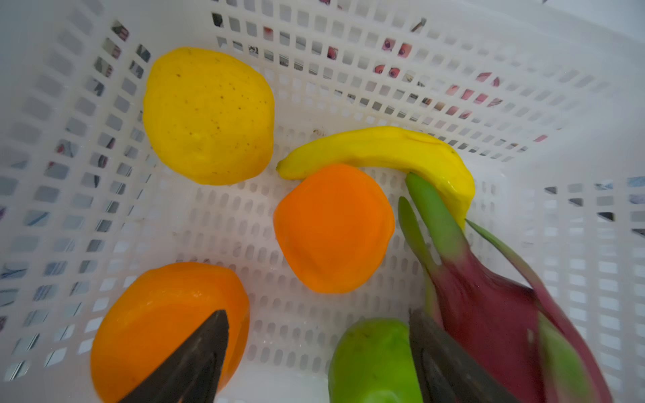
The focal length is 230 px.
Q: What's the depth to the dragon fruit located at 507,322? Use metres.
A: ~0.113 m
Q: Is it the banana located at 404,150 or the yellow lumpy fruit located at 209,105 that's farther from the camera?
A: the banana
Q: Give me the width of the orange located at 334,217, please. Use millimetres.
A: ~70 mm
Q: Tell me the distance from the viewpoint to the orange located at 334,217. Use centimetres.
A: ~13.2 cm
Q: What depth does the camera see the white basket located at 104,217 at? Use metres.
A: ~0.125 m
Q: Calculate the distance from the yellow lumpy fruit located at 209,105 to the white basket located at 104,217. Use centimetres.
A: ~8.4 cm
